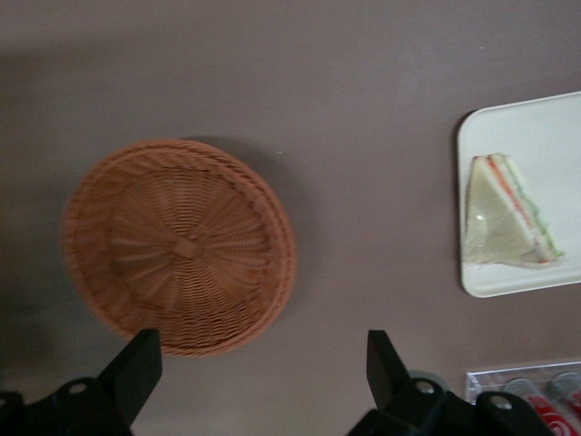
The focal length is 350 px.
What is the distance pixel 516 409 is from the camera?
0.304 ft

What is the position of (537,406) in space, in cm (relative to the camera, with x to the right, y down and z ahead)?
(36.9, 27.7, 52.8)

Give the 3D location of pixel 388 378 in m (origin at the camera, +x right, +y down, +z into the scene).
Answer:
(0.031, 0.051, 0.115)

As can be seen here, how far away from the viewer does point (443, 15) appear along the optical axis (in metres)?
0.407

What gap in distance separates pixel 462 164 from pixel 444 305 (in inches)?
8.28

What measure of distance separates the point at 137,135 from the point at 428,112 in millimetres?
368

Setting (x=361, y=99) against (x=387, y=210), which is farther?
(x=387, y=210)

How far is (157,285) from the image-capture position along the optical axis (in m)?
0.499

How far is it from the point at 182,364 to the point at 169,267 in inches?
6.85

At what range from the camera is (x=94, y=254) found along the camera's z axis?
1.539ft

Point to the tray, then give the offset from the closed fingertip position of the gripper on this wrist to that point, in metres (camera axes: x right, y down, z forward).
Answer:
[545,127], offset (0.332, -0.173, 0.280)

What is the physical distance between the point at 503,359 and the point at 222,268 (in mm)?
461

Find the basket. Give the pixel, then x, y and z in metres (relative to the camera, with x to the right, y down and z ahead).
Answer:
(177,245), at (-0.157, 0.031, 0.478)

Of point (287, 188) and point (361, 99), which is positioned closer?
point (361, 99)

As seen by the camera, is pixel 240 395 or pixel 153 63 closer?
pixel 153 63

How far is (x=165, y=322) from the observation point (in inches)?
19.87

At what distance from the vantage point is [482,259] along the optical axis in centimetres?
49.1

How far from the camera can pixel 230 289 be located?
0.499m

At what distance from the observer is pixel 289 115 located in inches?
17.32
